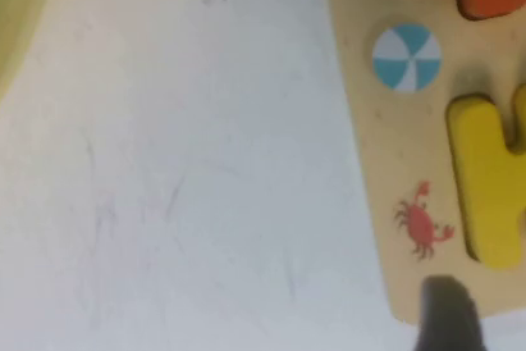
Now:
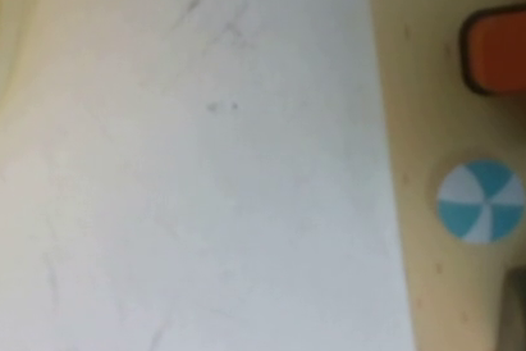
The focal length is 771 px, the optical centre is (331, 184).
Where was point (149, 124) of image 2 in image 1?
[158, 14]
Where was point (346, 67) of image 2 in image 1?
out of view
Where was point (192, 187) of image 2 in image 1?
[196, 62]
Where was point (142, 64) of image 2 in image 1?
out of view
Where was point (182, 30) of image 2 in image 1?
out of view
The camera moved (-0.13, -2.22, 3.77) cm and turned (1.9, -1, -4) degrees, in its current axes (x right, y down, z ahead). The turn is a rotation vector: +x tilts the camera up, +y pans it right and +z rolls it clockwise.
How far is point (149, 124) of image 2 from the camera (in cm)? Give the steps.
Same point in image 1: (158, 14)
Lens distortion: small
Corrected for the turn = (158, 14) rotated by (-1.9, 1, 4) degrees = (184, 30)
Parallax in y = 30 - 124 = -94 px
Pixels from centre = 30 - 184 = -154 px
Depth = (focal length · move down - pixels from centre · move ahead) / parallax = (771 · (-2.22) - (-154) · 3.77) / (-94) = (-1711.62 - (-580.58)) / (-94) = -1131.04 / (-94) = 12.0 cm
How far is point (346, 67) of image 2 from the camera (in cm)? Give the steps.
Same point in image 1: out of view, so can't triangulate
Estimated depth ≈ 11.9 cm
